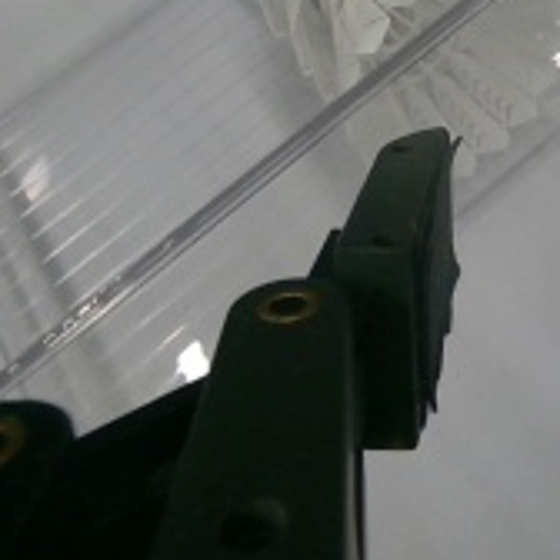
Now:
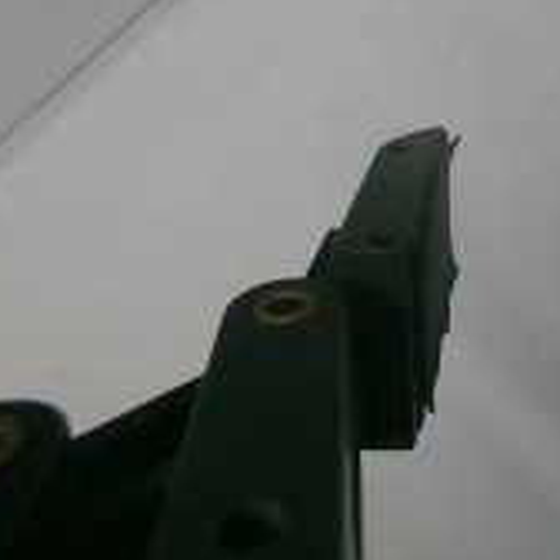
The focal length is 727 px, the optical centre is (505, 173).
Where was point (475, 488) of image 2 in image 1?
out of view
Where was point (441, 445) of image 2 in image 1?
out of view
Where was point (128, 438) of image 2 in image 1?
on the gripper
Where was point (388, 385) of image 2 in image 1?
on the gripper
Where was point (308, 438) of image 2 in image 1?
on the gripper
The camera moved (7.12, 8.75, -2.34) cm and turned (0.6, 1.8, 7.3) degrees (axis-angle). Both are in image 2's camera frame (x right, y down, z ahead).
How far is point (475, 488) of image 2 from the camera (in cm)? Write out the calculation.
In image 1: out of view, so can't triangulate
Estimated depth ≈ 14.6 cm
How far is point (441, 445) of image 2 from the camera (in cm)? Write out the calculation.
In image 1: out of view, so can't triangulate
Estimated depth ≈ 15.1 cm
